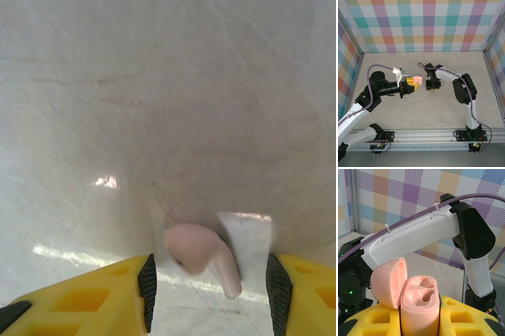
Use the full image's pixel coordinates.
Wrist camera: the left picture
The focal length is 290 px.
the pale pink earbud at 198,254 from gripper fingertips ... 0.9 cm
